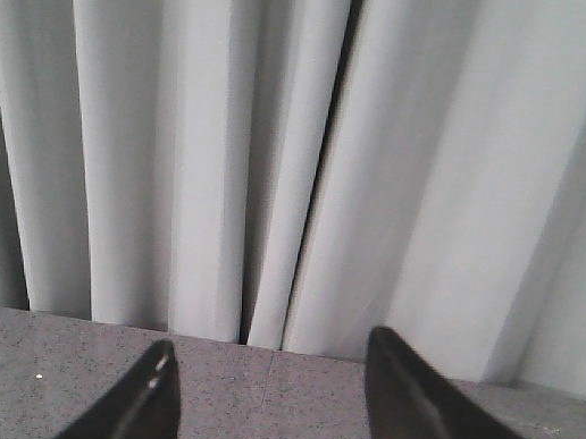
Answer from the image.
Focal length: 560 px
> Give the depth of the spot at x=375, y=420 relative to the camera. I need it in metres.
0.105
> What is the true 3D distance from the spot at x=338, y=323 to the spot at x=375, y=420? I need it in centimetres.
57.3
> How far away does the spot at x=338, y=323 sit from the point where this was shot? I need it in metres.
0.670
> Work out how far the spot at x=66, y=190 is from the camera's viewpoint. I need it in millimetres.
645
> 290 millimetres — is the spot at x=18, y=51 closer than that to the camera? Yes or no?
no
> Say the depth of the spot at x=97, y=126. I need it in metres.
0.562
